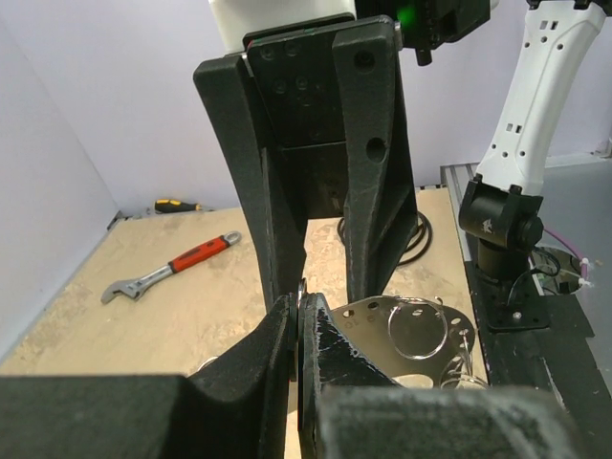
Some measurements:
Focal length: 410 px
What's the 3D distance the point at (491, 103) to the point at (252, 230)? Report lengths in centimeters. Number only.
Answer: 66.6
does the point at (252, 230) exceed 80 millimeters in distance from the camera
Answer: Yep
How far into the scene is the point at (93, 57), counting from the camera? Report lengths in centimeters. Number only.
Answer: 76.8
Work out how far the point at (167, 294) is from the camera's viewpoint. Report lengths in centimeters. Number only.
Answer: 69.2
